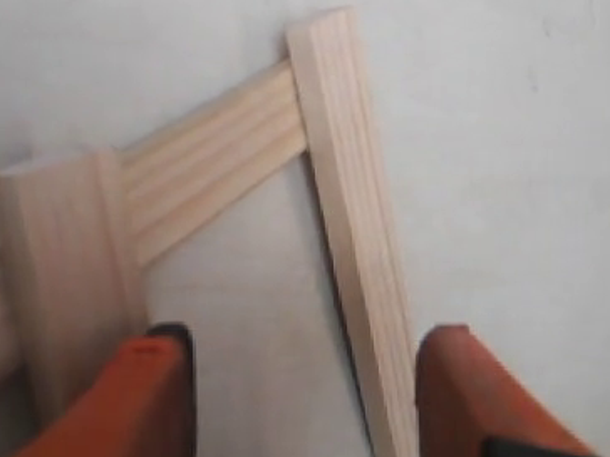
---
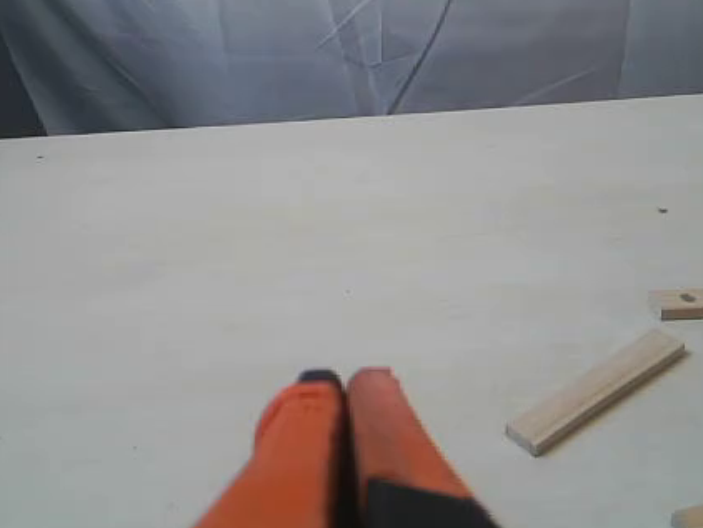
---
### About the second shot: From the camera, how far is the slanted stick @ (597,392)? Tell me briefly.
Maybe 0.394 m.

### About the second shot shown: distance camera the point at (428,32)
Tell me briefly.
Close to 0.788 m.

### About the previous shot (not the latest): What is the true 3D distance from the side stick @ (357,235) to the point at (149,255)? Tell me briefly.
Estimated: 0.061 m.

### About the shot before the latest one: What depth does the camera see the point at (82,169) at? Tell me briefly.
Somewhere near 0.124 m.

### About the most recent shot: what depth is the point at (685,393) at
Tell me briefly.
That's 0.398 m.

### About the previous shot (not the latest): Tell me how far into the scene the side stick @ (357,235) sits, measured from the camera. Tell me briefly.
Estimated at 0.188 m.

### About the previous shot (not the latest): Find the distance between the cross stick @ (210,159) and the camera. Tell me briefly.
Depth: 0.156 m.

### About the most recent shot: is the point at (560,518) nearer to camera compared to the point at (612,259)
Yes

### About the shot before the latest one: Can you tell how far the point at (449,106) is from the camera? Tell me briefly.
About 0.244 m from the camera.

